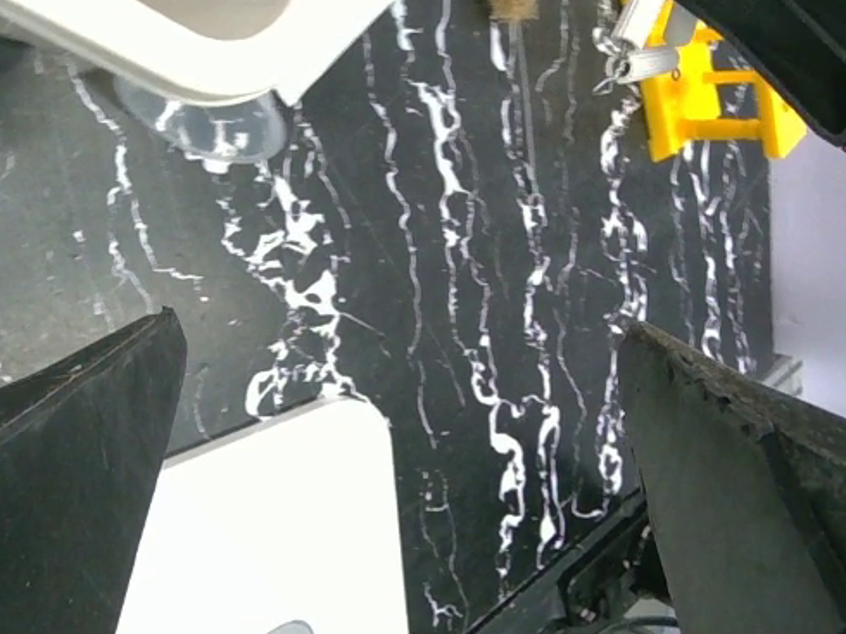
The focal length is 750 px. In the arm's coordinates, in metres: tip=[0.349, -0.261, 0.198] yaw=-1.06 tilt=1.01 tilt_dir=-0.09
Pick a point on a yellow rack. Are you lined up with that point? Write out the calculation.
Yellow rack: at (681, 99)
Spot straight below the gripper: (79, 248)
Gap right in the picture ≈ 0.408 m
Gap up in the picture ≈ 0.078 m
Picture right, in the arm's axes = (cos(yaw), sin(yaw)) = (cos(-1.06), sin(-1.06)) = (0.489, -0.872)
Picture up, in the arm's axes = (-sin(yaw), cos(yaw)) = (0.872, 0.489)
Move = gap right × picture right + gap up × picture up = 0.408 × (0.489, -0.872) + 0.078 × (0.872, 0.489) = (0.268, -0.318) m
New position = tip + move = (0.349, -0.261) + (0.268, -0.318) = (0.617, -0.579) m
Length of the move = √(0.268² + (-0.318)²) = 0.416 m
Lined up (within 0.02 m)? 0.416 ≥ 0.02, so no
